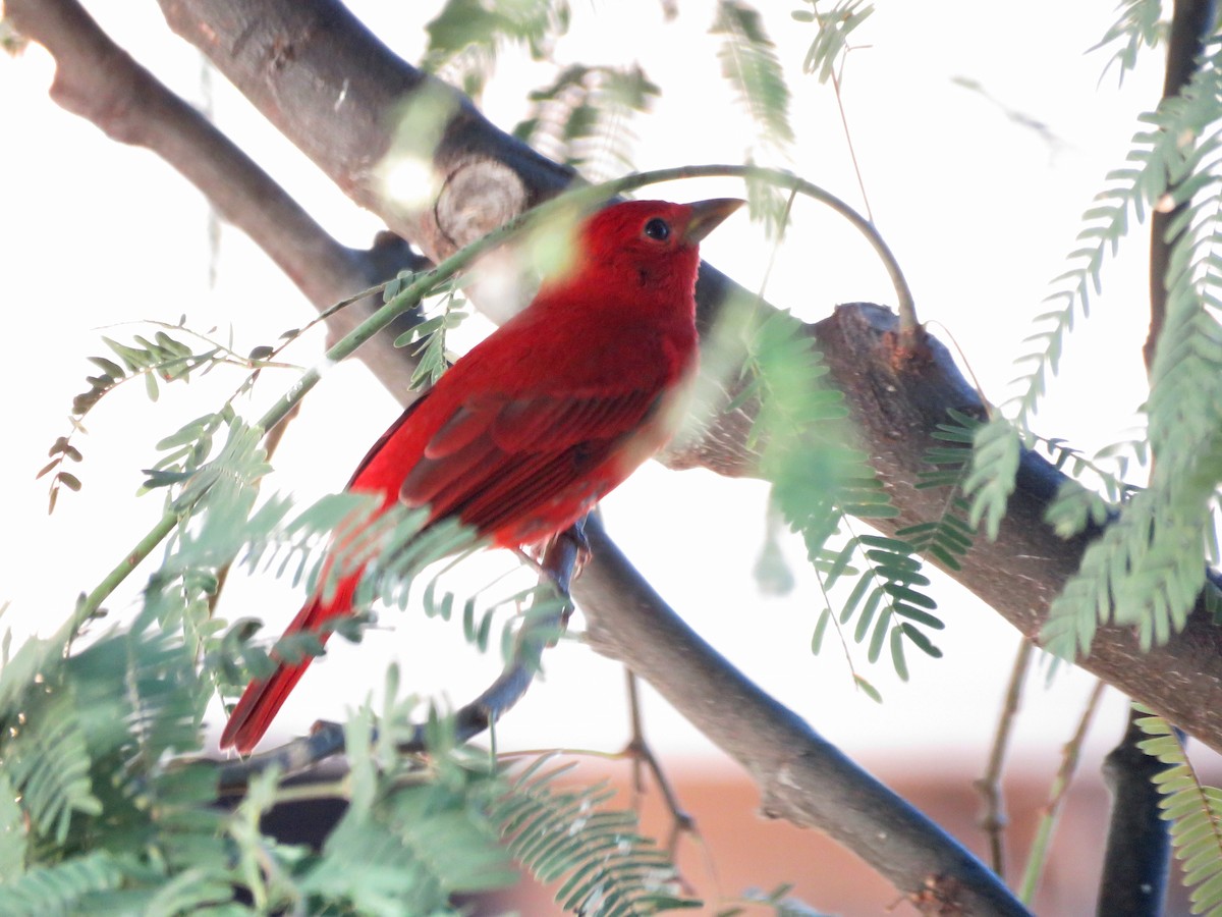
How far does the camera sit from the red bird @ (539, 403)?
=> 39.5 centimetres
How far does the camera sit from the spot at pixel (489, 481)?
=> 38.5 centimetres
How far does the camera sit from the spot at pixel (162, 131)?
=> 42.7 centimetres
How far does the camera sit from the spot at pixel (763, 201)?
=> 28.4 centimetres
